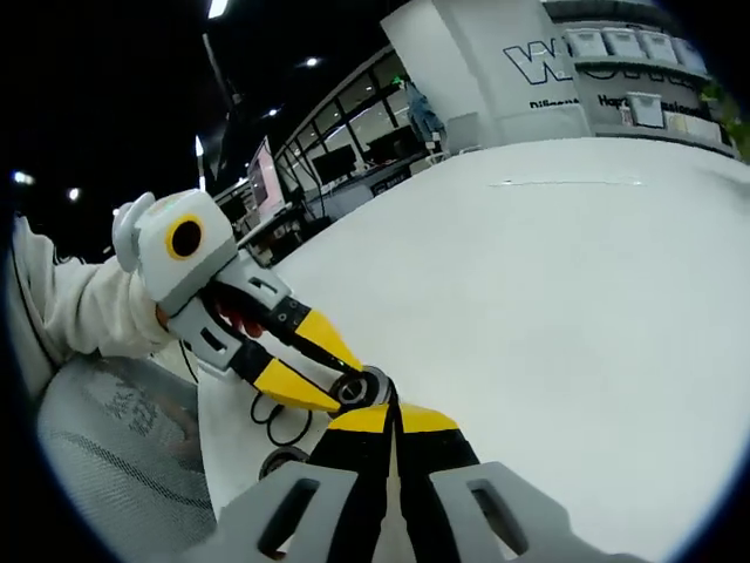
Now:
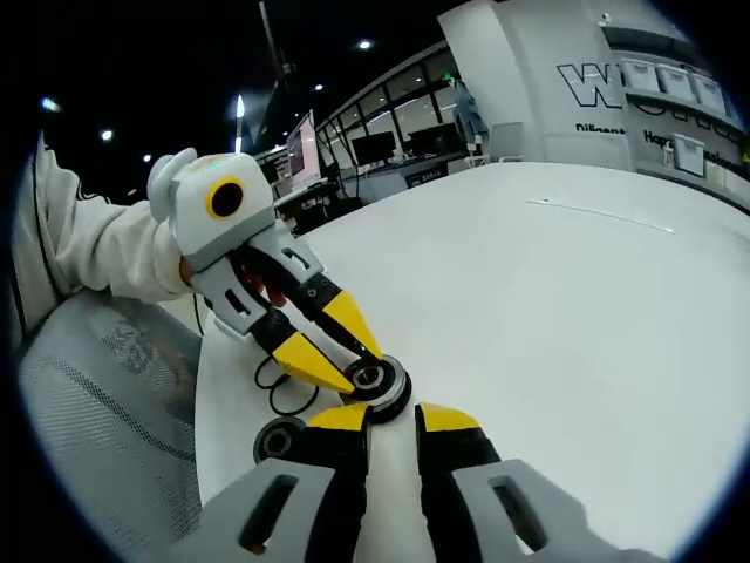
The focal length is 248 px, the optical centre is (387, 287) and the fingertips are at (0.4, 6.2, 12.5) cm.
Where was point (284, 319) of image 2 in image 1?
[259, 348]
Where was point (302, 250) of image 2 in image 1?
[269, 277]
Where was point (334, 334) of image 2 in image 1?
[312, 355]
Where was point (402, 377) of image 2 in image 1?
[386, 384]
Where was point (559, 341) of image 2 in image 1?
[538, 320]
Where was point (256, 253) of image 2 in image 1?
[225, 288]
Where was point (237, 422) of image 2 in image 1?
[240, 460]
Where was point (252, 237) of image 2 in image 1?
[218, 272]
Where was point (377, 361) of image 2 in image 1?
[359, 374]
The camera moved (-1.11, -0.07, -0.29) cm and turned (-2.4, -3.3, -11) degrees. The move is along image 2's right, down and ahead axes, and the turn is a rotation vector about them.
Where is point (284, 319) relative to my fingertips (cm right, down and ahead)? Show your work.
In image 1: (259, 348)
Lens distortion: too large to triangulate
Depth by eye ≈ 13.1 cm
Right of the camera ≈ -5.9 cm
Down from the camera ≈ 1.8 cm
From the fingertips = (right, down, depth) - fingertips = (-5.9, 1.8, 13.1) - (0.4, 6.2, 12.5) = (-6.3, -4.4, 0.6) cm
Would closing now pinch that exact spot? no
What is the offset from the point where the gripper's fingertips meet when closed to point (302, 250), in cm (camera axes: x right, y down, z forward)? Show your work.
In image 1: (269, 277)
Lens distortion: too large to triangulate
Depth by eye ≈ 14.9 cm
Right of the camera ≈ -5.4 cm
Down from the camera ≈ -2.4 cm
From the fingertips = (right, down, depth) - fingertips = (-5.4, -2.4, 14.9) - (0.4, 6.2, 12.5) = (-5.8, -8.6, 2.4) cm
Would closing now pinch that exact spot? no
